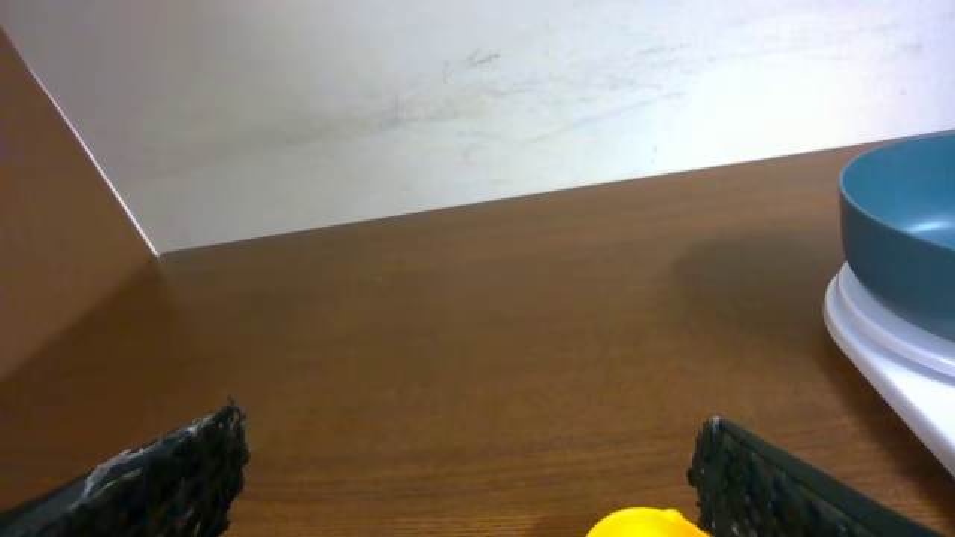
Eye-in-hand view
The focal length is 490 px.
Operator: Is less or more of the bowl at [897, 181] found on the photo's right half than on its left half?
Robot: more
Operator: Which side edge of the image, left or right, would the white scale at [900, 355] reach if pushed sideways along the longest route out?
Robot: left
